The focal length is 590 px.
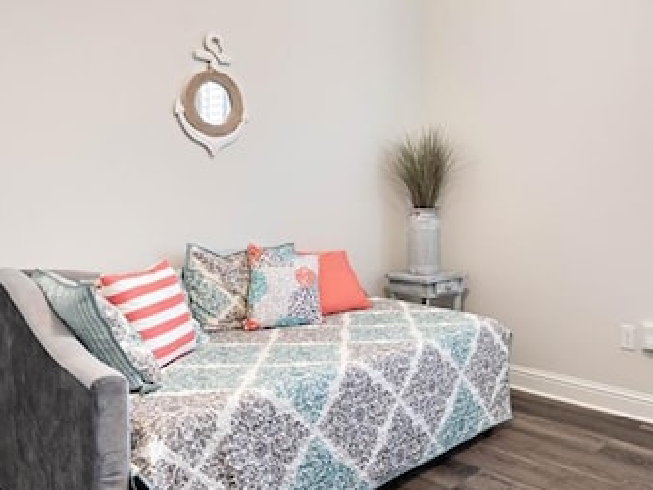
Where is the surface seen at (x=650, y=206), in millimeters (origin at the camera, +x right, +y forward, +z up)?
(1629, 2755, 191)

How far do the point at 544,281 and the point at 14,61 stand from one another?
8.90ft

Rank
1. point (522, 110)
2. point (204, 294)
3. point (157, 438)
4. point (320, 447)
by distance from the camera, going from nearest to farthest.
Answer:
point (157, 438)
point (320, 447)
point (204, 294)
point (522, 110)

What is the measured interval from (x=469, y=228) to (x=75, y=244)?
7.19 feet

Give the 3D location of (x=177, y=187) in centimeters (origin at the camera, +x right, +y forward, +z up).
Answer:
(-66, 281, 27)

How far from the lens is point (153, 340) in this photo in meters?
2.24

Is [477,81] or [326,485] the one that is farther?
[477,81]

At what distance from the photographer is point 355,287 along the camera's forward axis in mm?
3102

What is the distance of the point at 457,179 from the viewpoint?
12.0 ft

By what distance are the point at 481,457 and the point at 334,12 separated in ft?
8.24

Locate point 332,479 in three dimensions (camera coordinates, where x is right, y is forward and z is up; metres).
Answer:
(0.03, 2.08, -0.81)

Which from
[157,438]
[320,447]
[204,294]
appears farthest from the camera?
[204,294]

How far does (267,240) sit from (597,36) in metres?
2.05

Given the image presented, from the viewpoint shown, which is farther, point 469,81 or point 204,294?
point 469,81

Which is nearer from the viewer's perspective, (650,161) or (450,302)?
(650,161)

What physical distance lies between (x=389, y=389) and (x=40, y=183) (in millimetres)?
1560

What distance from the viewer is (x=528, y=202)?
328 centimetres

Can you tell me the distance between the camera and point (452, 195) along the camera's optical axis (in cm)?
370

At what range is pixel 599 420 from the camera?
2867mm

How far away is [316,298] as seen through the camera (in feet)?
9.36

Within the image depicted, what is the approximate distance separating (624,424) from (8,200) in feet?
9.53

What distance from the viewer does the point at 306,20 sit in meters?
3.25

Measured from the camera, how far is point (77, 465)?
1.67m
